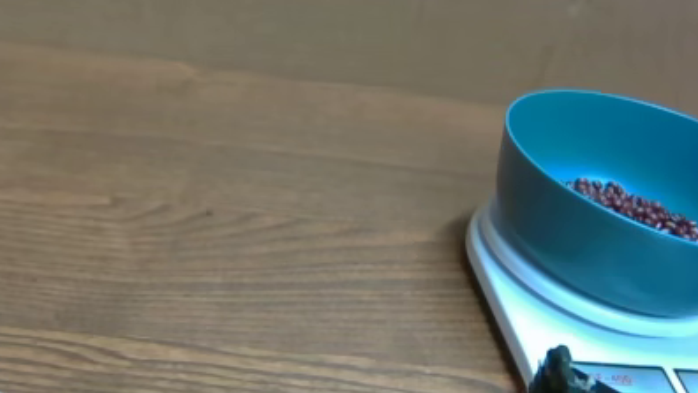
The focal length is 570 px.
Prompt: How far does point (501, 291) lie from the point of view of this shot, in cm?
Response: 35.2 cm

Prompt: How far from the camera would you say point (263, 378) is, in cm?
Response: 28.8 cm

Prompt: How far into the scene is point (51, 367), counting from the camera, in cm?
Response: 26.2 cm

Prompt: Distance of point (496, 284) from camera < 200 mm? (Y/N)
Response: N

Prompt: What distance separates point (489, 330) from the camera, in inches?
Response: 13.9 in

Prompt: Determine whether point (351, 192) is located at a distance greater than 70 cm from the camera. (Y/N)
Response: N

